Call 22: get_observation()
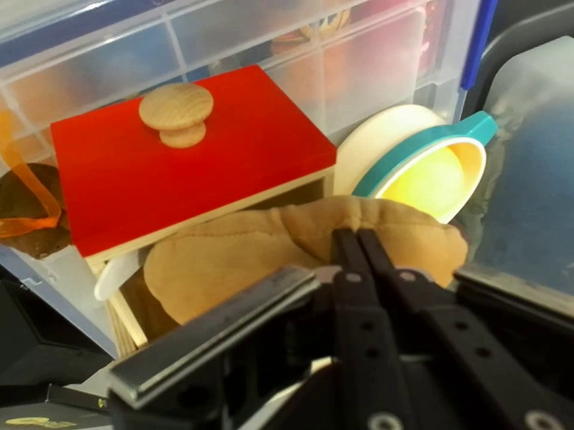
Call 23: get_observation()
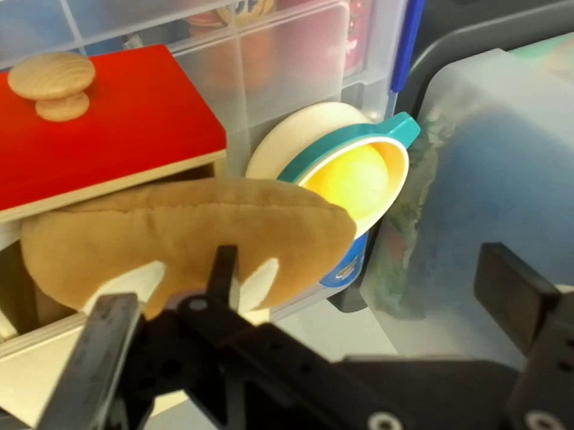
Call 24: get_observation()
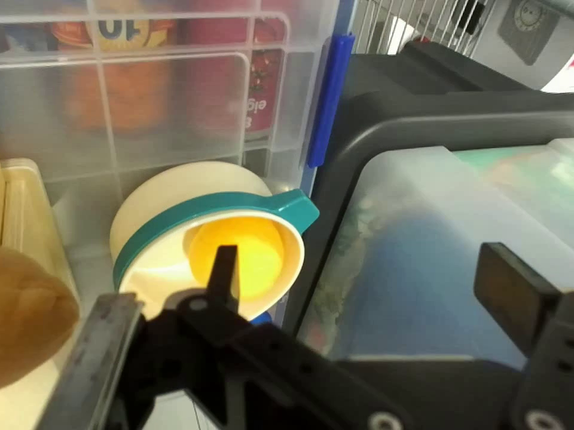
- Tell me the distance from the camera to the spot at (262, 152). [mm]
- About 311 millimeters
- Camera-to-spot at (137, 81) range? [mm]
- About 241 millimeters
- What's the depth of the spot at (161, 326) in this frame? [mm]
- About 112 millimeters
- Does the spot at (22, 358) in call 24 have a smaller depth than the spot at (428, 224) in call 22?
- Yes
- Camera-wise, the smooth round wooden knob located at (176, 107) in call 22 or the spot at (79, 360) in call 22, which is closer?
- The smooth round wooden knob located at (176, 107) in call 22
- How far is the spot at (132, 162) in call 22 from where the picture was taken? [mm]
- About 193 millimeters
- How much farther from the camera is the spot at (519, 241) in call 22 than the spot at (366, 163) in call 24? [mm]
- 80 millimeters
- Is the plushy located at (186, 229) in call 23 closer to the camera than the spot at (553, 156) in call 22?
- Yes
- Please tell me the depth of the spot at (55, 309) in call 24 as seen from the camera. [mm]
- About 124 millimeters
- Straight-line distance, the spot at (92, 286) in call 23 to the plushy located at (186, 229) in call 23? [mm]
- About 45 millimeters
